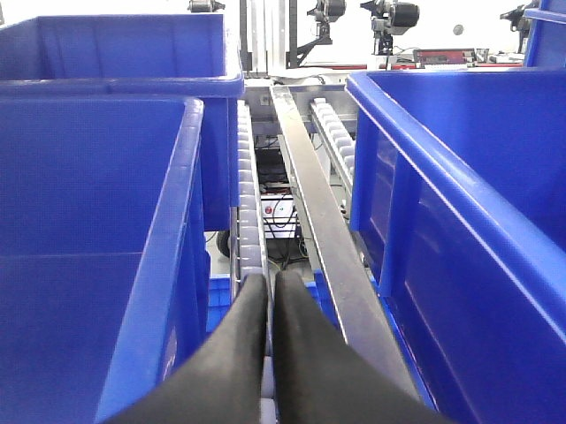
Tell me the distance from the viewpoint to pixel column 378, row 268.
0.39 metres
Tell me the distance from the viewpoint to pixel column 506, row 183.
0.47 metres
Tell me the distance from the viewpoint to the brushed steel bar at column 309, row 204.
0.46 metres
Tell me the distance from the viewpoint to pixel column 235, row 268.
0.45 metres
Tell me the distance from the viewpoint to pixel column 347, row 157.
0.70 metres
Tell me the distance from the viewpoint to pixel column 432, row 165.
0.24 metres
